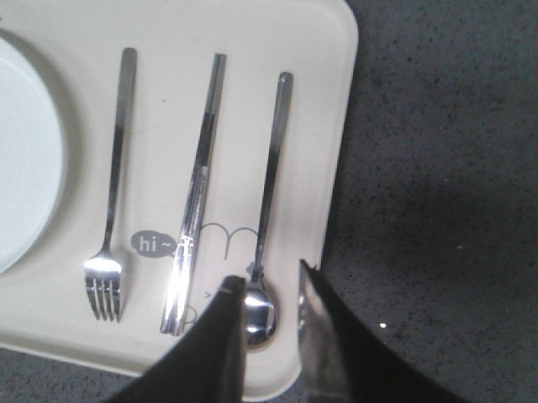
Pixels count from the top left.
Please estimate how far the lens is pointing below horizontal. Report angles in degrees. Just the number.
85
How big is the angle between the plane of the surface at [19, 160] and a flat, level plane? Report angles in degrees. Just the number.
5
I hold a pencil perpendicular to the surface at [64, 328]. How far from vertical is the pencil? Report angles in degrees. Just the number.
3
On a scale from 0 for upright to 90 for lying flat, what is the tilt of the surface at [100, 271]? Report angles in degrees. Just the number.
76
